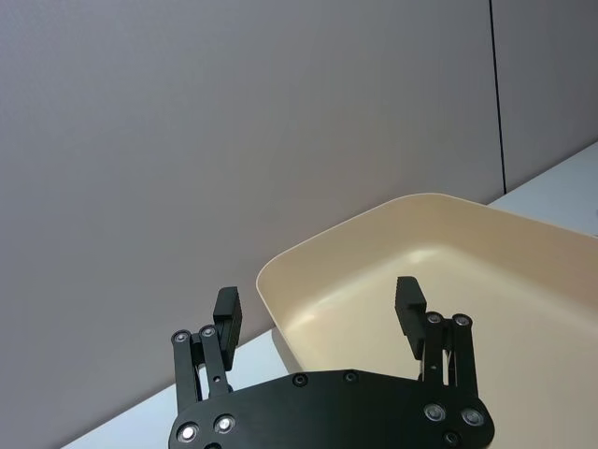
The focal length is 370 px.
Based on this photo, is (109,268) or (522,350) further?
(109,268)

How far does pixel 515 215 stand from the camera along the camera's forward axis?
342 mm

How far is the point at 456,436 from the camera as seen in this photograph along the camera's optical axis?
106 millimetres

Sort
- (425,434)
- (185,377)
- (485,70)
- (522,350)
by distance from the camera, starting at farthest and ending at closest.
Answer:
(485,70), (522,350), (185,377), (425,434)

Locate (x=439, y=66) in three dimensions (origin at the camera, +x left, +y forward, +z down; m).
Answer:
(-0.167, 0.439, -0.182)

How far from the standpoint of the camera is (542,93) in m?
0.53

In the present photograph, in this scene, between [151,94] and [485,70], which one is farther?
[485,70]

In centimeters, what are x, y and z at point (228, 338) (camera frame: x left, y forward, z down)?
(3.2, 16.1, 5.2)

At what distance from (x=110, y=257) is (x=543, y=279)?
0.40 m

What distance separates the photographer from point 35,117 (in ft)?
0.93

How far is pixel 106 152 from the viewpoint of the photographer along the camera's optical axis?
31.0cm

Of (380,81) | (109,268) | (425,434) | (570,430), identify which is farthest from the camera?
(380,81)

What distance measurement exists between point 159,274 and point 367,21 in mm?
334

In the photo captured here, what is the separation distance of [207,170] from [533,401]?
0.33 meters

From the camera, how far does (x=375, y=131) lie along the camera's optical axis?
423mm

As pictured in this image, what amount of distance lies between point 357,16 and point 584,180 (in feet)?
1.34

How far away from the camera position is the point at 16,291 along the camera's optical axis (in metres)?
0.31

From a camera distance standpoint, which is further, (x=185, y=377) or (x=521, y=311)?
(x=521, y=311)

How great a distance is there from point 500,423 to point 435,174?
304 mm

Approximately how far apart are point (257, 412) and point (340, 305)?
1.022 ft

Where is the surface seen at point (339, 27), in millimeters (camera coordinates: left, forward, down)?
(-39, 372, -194)

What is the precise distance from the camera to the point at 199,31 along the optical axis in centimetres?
31.6

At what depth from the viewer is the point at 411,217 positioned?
452 millimetres
